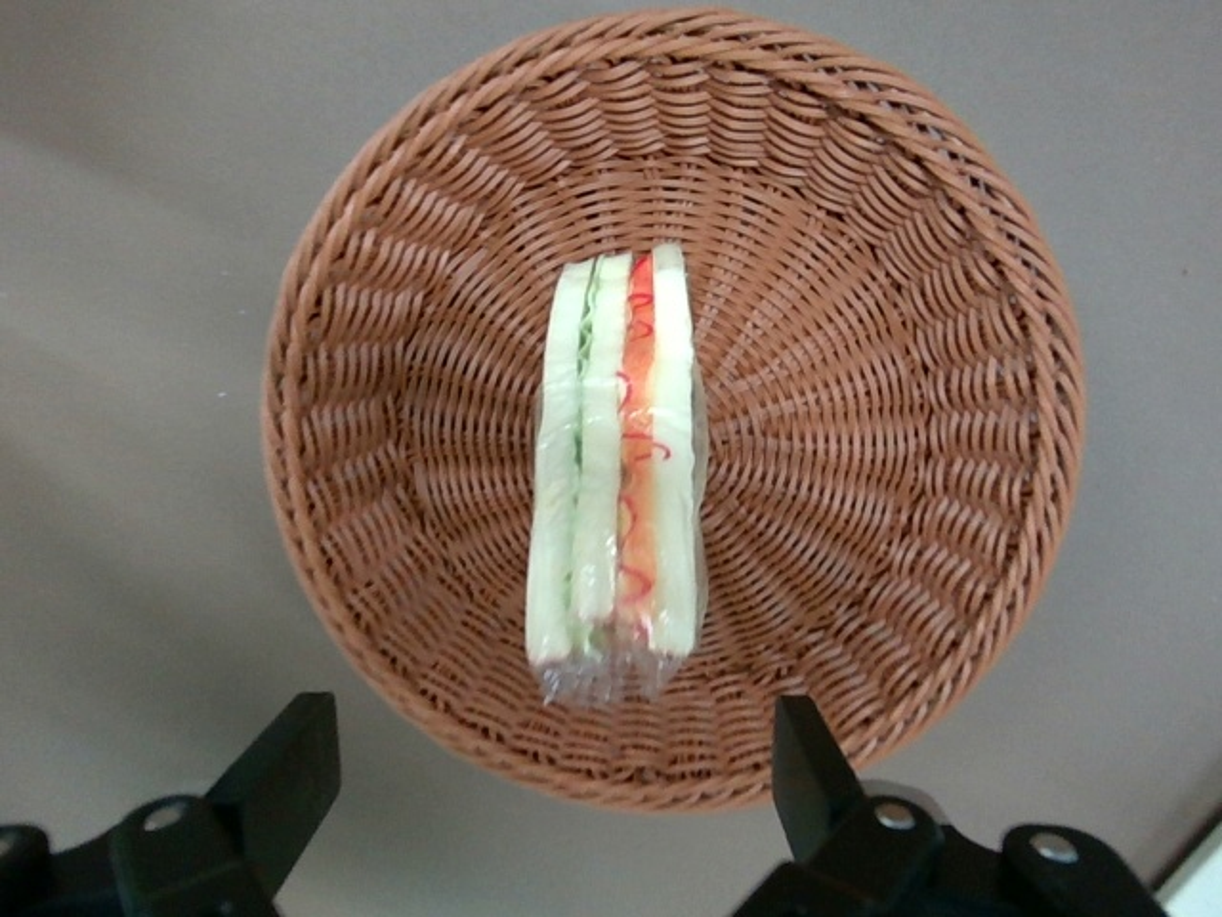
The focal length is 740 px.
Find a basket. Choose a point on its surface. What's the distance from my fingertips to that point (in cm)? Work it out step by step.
Where the fingertips would meet: pixel (561, 705), depth ≈ 16.3 cm
Basket: pixel (888, 339), depth ≈ 29.0 cm
Forward = object depth - fingertip depth = 29.0 - 16.3 = 12.7 cm
Right of the fingertips ≈ 11.9 cm
Down from the fingertips ≈ -10.3 cm
Distance = √(forward² + right² + down²) = √(12.7² + 11.9² + (-10.3)²) = 20.2 cm
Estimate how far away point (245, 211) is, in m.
0.310
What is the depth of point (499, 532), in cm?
32.3
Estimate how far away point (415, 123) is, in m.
0.246
